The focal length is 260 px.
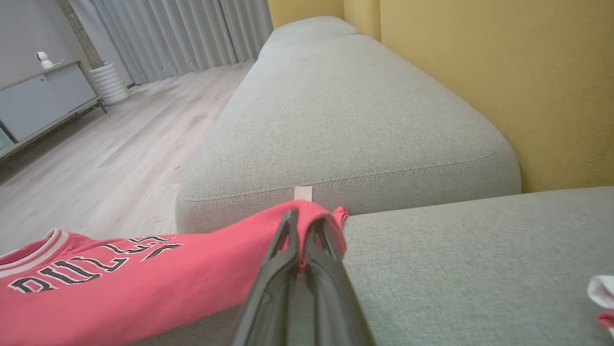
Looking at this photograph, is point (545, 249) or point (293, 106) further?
point (293, 106)

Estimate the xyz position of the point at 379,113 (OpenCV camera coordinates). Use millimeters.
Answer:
(128, -104, 474)

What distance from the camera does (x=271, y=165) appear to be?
0.414m

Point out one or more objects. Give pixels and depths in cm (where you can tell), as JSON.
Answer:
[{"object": "garment", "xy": [118, 281]}, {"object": "low cabinet", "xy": [16, 112], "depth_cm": 168.1}]

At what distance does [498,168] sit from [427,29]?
505 millimetres

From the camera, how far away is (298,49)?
1112 mm

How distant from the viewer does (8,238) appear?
3.352 ft

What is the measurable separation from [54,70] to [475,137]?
2891 millimetres

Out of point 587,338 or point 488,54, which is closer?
point 587,338

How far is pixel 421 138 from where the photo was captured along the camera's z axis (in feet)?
1.313

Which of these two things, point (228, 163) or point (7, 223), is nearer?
point (228, 163)

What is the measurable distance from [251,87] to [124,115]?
83.74 inches

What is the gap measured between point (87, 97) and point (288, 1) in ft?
6.473

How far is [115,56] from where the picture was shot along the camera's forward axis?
10.524 feet

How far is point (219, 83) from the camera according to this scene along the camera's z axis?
2605 millimetres

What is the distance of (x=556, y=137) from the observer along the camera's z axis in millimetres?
355

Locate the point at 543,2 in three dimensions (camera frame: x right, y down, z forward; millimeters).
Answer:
(310, -223, 350)

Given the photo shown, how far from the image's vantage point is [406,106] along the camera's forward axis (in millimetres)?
485
